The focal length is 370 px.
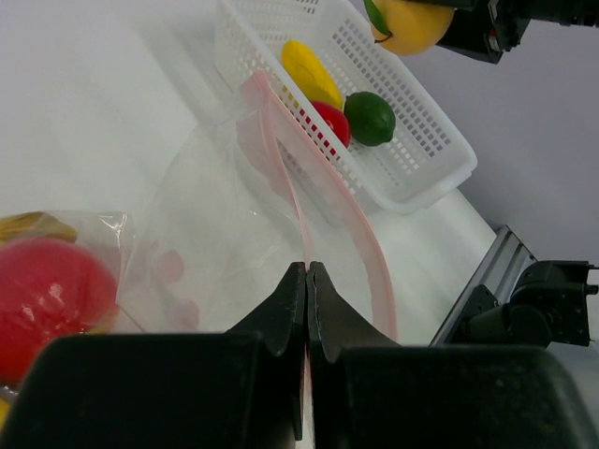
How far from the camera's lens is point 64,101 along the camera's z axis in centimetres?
33.8

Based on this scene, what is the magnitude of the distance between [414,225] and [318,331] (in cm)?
47.7

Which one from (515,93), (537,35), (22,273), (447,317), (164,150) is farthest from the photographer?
(515,93)

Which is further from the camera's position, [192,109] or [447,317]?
[447,317]

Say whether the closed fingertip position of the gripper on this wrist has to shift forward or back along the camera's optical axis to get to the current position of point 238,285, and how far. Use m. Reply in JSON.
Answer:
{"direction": "forward", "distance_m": 0.205}

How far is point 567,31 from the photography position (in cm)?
51.9

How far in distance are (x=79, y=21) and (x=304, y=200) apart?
31.6 cm

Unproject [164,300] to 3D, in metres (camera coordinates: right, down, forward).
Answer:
(-0.121, 0.066, 0.316)

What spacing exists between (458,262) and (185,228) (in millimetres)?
394

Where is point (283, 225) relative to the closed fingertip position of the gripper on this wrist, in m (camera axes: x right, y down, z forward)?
(-0.024, -0.018, 0.255)

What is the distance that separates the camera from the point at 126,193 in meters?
0.33

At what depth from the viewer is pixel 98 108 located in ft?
1.16

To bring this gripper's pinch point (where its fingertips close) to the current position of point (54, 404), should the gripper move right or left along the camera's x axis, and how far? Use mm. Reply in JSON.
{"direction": "left", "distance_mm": 22}

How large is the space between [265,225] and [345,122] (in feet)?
0.50

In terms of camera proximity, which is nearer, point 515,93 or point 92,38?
point 92,38

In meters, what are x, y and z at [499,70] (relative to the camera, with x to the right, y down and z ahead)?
(0.318, -0.252, 0.590)

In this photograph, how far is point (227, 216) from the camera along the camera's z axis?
0.39 m

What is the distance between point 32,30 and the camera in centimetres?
35.9

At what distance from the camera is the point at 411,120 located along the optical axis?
1.777ft

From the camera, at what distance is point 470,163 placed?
0.48 meters

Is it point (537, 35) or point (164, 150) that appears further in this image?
point (537, 35)

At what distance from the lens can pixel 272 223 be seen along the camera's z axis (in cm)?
40.2

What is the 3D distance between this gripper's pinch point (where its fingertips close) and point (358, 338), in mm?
73

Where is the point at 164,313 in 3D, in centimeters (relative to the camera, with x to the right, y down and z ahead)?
(-11.9, 7.6, 31.1)

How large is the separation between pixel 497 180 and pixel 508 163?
0.04 metres

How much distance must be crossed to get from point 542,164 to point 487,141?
0.10 m

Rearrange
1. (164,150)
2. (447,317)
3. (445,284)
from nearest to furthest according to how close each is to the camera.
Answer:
1. (164,150)
2. (447,317)
3. (445,284)
